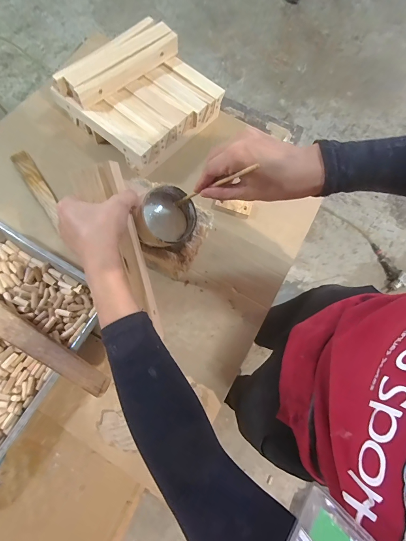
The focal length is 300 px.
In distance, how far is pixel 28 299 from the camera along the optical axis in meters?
0.557

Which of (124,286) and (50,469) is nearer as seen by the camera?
(124,286)

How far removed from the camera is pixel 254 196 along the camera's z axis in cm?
33.0

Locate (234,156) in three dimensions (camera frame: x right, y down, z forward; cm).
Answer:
(3.1, -11.3, 29.3)

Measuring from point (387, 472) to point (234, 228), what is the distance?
49.6 centimetres

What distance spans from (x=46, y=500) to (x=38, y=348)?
10.05 inches

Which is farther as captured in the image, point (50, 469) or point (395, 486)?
point (50, 469)

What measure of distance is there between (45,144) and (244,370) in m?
1.140

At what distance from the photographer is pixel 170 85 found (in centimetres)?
64.4

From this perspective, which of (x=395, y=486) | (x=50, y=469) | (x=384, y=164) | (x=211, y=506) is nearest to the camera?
(x=395, y=486)

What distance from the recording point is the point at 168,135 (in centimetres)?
62.3

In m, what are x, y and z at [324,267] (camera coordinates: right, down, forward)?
(0.617, -0.017, 1.497)

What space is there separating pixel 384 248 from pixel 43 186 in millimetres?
1587

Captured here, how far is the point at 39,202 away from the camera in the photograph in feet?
2.040

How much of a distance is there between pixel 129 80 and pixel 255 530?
752 millimetres

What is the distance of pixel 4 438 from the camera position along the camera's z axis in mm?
491

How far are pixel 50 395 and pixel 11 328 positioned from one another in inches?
5.51

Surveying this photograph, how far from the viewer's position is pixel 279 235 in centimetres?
62.9

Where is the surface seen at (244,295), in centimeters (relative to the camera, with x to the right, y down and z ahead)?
(8.4, 5.2, 59.9)

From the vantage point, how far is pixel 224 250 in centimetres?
61.8

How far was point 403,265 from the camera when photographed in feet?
4.985

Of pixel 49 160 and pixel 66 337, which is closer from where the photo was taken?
pixel 66 337

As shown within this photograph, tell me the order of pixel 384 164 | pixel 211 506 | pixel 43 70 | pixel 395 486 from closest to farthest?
pixel 395 486 → pixel 211 506 → pixel 384 164 → pixel 43 70
